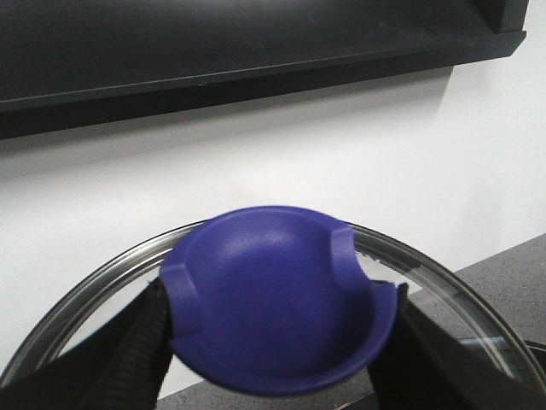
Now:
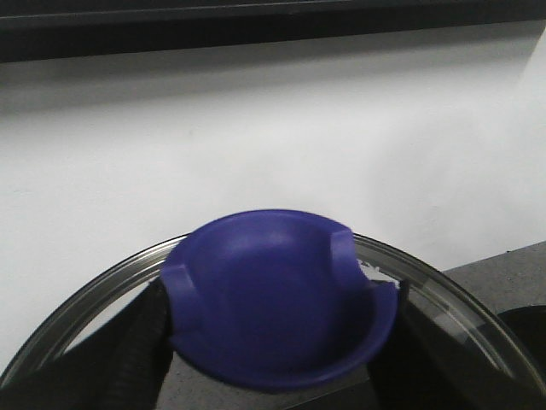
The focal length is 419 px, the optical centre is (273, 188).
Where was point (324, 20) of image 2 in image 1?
[235, 87]
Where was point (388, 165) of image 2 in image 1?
[323, 204]
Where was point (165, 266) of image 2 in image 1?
on the gripper
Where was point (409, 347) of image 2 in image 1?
on the gripper
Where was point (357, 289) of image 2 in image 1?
on the gripper
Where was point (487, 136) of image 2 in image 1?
[413, 169]
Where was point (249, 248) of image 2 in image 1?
moved
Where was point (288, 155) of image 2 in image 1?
[223, 204]
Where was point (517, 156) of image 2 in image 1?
[443, 185]
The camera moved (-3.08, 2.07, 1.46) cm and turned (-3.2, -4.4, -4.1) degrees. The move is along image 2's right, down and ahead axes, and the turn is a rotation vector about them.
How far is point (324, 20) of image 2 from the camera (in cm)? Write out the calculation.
Match in image 1: (235, 87)
Lens distortion: small
Without the rotation = (235, 87) rotated by (3.2, 4.4, 4.1) degrees = (275, 61)
Shift in x = 275 − 324 = -49 px
Pixels from centre = 275 − 273 = 2 px
Depth = (focal length × move right − pixels from centre × move ahead) ÷ shift = (419 × (-3.08) − 2 × 1.46) ÷ (-49) = (-1290.52 − 2.92) ÷ (-49) = -1293.44 ÷ (-49) = 26.4 cm
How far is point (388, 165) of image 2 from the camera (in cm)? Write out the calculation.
Match in image 1: (323, 204)
Lens distortion: small
Without the rotation = (323, 204) rotated by (3.2, 4.4, 4.1) degrees = (355, 185)
Shift in x = 355 − 388 = -33 px
Pixels from centre = 355 − 273 = 82 px
Depth = (focal length × move right − pixels from centre × move ahead) ÷ shift = (419 × (-3.08) − 82 × 1.46) ÷ (-33) = (-1290.52 − 119.72) ÷ (-33) = -1410.24 ÷ (-33) = 42.7 cm
